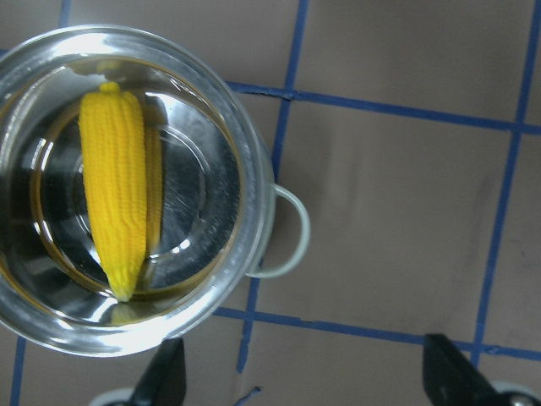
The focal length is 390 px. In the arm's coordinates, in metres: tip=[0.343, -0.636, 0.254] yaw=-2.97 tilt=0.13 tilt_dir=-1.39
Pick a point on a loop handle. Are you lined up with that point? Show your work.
Loop handle: pixel (287, 233)
Spot straight below the gripper: (286, 265)
Gap right in the picture ≈ 0.002 m
Gap up in the picture ≈ 0.034 m
Picture right, in the arm's axes = (cos(yaw), sin(yaw)) = (cos(-2.97), sin(-2.97)) = (-0.985, -0.171)
Picture up, in the arm's axes = (-sin(yaw), cos(yaw)) = (0.171, -0.985)
Move = gap right · picture right + gap up · picture up = 0.002 · (-0.985, -0.171) + 0.034 · (0.171, -0.985) = (0.004, -0.034) m
Target = tip + move = (0.343, -0.636) + (0.004, -0.034) = (0.347, -0.670) m
Length of the move = √(0.004² + (-0.034)²) = 0.034 m
Lined up (within 0.02 m)? 0.034 ≥ 0.02, so no
